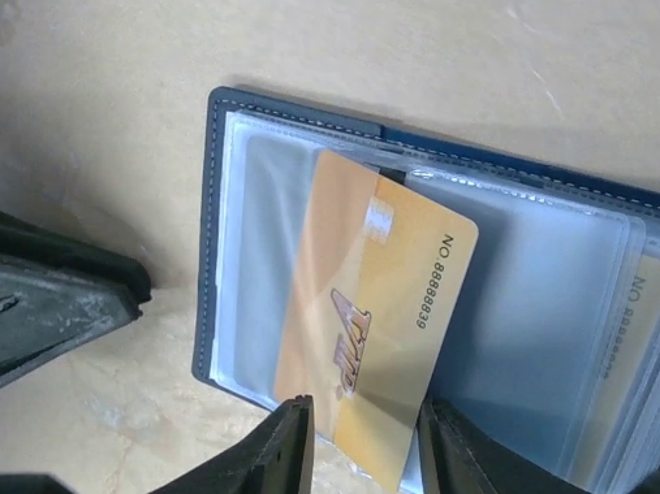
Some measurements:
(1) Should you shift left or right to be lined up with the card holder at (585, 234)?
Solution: The card holder at (585, 234)? right.
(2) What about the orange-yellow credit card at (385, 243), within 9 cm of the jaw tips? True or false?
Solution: True.
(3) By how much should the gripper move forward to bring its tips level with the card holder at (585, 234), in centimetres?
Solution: Around 2.7 cm to go.
